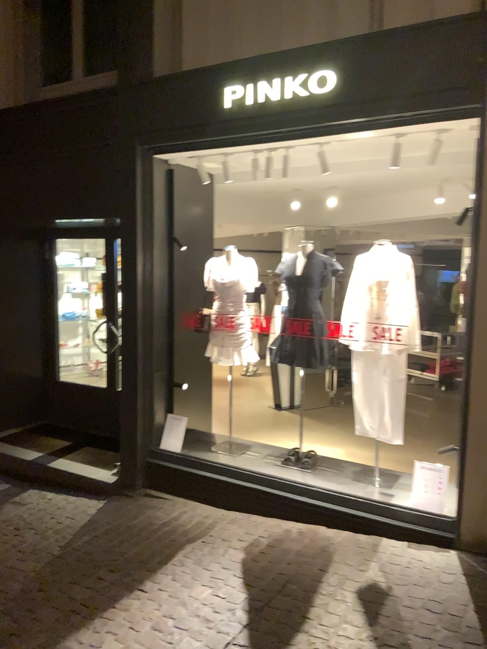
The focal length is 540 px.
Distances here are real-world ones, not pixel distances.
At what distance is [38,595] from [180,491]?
59.3 inches

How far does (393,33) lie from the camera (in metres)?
3.28

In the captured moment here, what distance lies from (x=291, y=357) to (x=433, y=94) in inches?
79.6

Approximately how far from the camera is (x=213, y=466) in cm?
428

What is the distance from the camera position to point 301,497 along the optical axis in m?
3.87

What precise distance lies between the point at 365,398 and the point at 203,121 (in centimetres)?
235

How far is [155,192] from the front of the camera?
14.4 ft

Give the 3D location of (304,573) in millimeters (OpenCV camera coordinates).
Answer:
(352, 1453, 3076)

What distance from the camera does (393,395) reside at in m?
3.89

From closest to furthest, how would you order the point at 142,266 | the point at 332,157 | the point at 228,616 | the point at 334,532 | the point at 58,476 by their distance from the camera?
the point at 228,616 < the point at 334,532 < the point at 332,157 < the point at 142,266 < the point at 58,476

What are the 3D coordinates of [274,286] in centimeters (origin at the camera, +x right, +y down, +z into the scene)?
(24, -24, 420)

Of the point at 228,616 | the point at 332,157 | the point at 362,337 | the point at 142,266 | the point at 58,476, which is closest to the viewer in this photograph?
the point at 228,616

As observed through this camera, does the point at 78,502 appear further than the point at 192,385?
No

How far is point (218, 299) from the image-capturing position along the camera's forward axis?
14.4 feet

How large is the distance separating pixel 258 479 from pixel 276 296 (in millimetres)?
1389

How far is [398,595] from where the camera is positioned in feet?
9.22

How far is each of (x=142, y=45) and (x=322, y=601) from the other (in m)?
4.05

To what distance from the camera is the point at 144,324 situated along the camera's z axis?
445 centimetres

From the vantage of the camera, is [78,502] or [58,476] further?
[58,476]

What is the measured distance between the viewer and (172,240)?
4734 mm

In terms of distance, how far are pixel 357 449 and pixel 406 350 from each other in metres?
1.16

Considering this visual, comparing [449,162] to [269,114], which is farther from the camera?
[449,162]

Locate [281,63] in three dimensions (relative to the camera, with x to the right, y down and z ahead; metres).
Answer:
(0.26, -1.70, 3.63)
